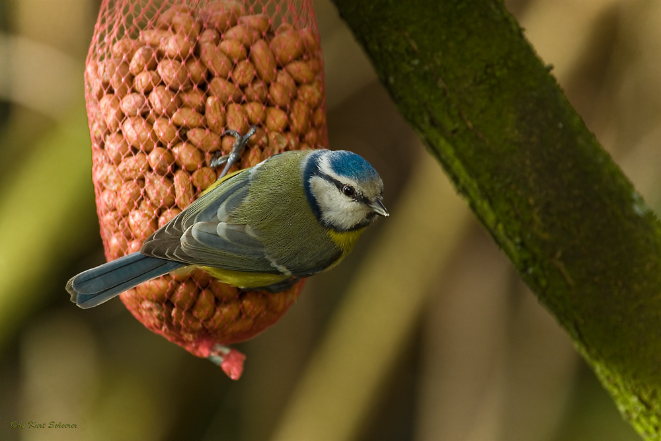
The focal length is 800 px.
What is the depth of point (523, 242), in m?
0.257
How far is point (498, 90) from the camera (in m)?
0.251
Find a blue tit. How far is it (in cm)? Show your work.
Position in the image: (254, 227)
Edge pixels: (69, 290), (381, 184)
Apparent span = sqrt((381 - 69)**2 + (290 - 184)**2) = 330 px
Real span ~ 11.1 cm
Distance = focal length * real span / apparent span = 800 * 11.1 / 330 = 26.9 cm
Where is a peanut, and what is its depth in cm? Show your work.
Position in the image: (264, 61)
Edge pixels: (258, 40), (270, 82)
Apparent span = sqrt((270 - 258)**2 + (82 - 40)**2) = 44 px
Real span ~ 1.5 cm
Distance = focal length * real span / apparent span = 800 * 1.5 / 44 = 27.3 cm
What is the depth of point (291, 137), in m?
0.290
